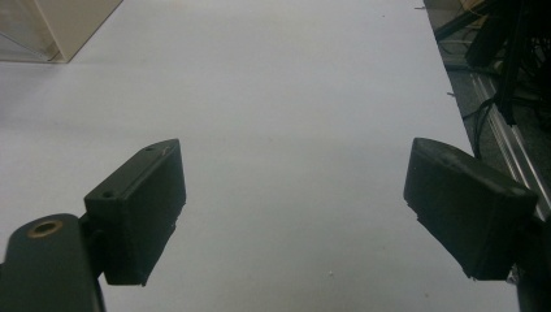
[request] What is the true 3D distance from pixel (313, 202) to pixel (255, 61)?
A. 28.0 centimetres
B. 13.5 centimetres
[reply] B. 13.5 centimetres
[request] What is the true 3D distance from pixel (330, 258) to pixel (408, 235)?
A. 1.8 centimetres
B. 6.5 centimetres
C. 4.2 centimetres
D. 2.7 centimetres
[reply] C. 4.2 centimetres
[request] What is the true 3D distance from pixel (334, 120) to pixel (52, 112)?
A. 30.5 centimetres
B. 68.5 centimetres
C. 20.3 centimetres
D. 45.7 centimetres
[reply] C. 20.3 centimetres
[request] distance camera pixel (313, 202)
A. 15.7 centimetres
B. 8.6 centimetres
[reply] A. 15.7 centimetres
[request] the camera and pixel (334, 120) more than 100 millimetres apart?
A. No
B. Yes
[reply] B. Yes
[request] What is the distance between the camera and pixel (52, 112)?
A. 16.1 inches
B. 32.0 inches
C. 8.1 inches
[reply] C. 8.1 inches
